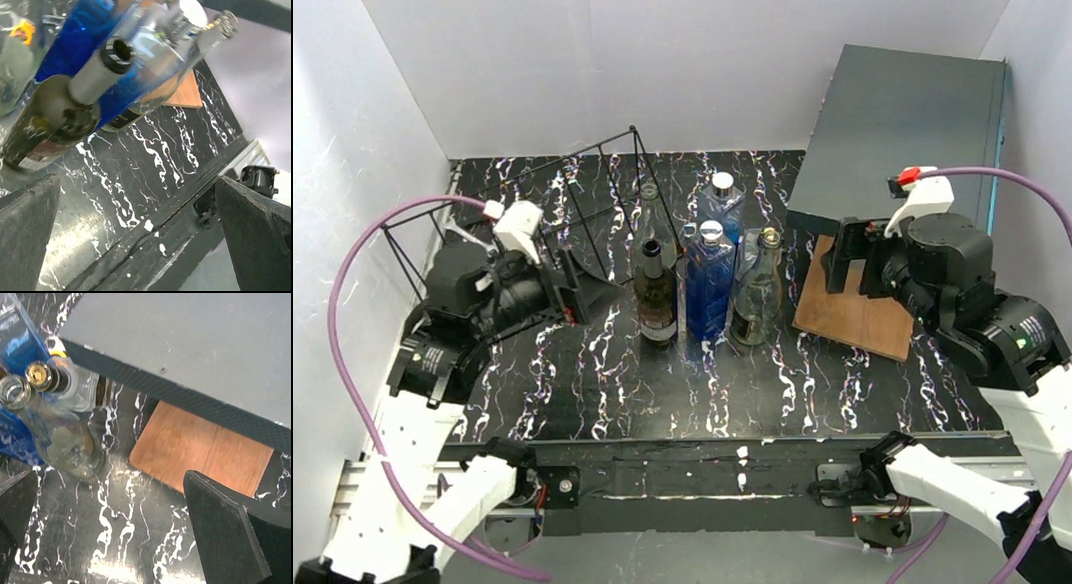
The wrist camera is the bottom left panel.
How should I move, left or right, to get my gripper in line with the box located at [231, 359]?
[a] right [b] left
a
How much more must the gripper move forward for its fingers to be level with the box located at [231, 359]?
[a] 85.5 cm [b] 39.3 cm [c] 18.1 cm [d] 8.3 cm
d
